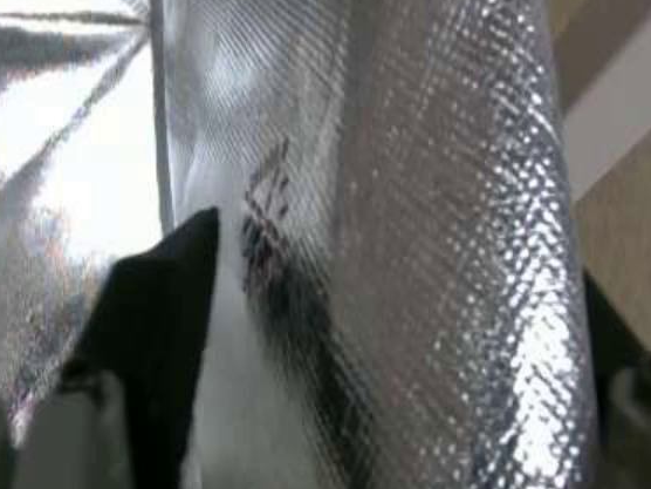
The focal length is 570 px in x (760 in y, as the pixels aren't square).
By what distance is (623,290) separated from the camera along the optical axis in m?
0.416

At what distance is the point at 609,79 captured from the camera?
19.7 cm

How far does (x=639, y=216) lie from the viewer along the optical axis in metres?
0.444

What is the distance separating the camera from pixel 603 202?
448 mm
